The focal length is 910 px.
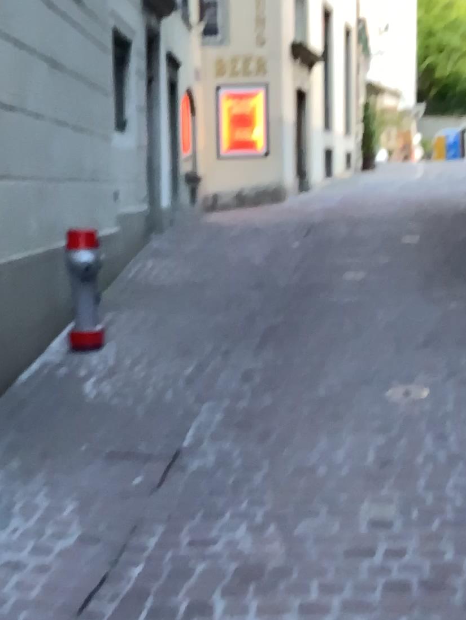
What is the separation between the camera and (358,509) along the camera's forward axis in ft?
10.8

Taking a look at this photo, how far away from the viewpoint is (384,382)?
15.2ft

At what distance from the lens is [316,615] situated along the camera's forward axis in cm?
260

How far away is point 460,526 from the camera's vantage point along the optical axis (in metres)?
3.12

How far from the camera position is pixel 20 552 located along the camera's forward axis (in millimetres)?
3084

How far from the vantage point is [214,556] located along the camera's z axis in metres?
3.01

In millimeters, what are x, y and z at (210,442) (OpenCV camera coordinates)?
(-99, 580, 3999)

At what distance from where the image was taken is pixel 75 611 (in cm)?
272

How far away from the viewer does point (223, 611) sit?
265cm

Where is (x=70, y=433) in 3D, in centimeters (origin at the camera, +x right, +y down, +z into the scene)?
(-75, 57, 419)

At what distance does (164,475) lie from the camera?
12.1 feet
